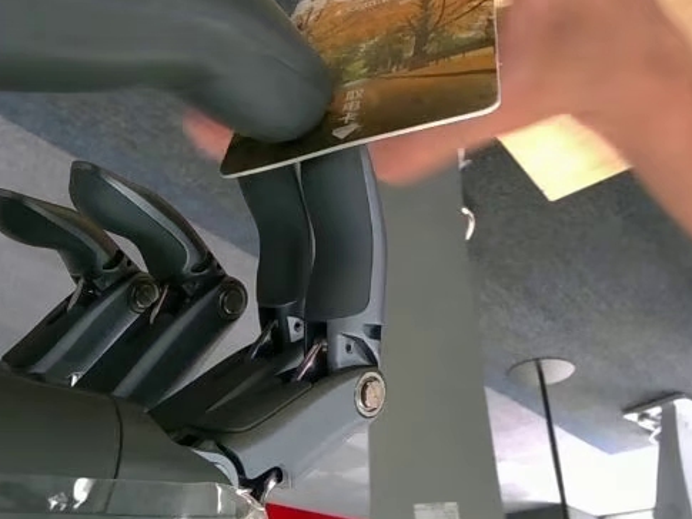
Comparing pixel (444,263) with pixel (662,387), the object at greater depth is pixel (662,387).
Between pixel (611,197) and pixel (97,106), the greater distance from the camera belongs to pixel (611,197).
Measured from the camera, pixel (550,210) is 5.8 feet away.
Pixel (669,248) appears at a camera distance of 6.3 feet.
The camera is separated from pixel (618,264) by 6.5 feet.
